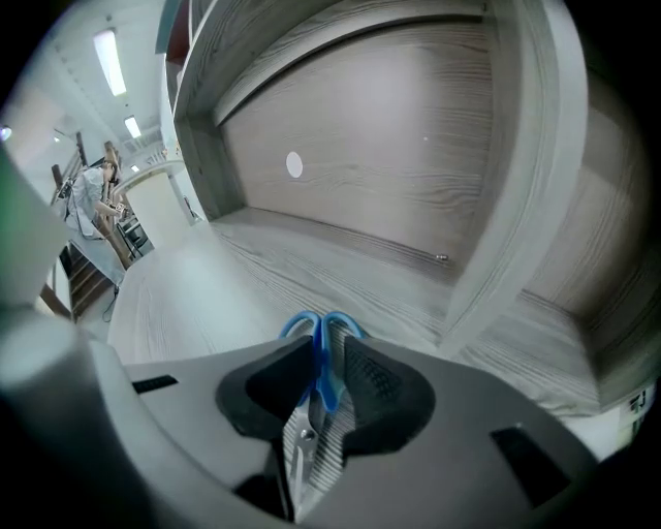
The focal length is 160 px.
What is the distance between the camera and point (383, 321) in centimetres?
12.9

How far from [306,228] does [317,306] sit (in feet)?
0.57

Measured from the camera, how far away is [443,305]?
0.429 feet

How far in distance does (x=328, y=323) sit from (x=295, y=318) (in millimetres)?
31

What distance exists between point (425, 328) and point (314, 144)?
282 millimetres

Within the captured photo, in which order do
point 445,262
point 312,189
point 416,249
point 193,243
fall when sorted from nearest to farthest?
point 445,262, point 416,249, point 312,189, point 193,243

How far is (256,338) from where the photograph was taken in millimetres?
127

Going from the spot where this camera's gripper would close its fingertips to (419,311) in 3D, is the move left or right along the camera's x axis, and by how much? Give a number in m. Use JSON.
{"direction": "right", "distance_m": 0.094}

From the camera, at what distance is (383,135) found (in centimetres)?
14.8

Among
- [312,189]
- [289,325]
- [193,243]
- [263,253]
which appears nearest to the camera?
[289,325]

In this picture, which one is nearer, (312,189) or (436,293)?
(436,293)

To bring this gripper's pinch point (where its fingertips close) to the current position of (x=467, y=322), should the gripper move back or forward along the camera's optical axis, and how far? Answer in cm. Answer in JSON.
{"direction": "back", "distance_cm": 3.4}

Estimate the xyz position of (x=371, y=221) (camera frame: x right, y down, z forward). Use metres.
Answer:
(0.065, -0.060, 0.228)

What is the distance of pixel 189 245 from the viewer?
1.016 feet

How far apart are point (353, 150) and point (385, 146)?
0.150 ft

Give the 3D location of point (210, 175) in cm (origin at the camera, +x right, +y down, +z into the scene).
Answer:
(-35.7, -26.0, 36.6)

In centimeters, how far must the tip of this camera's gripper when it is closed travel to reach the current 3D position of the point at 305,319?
3.9

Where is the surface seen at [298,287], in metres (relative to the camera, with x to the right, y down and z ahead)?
(-0.033, 0.030, 0.173)

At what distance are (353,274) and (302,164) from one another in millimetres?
216

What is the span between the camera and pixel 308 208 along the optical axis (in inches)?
11.99

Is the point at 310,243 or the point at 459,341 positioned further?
the point at 310,243

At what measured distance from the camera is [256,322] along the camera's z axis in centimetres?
14.1

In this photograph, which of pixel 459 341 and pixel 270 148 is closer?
pixel 459 341

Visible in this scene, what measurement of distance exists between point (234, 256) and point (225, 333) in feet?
0.48

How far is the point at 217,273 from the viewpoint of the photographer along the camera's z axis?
209mm

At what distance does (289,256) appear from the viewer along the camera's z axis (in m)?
0.22

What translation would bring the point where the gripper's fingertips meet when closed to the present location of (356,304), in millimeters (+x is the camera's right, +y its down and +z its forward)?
(35, -11, 41)
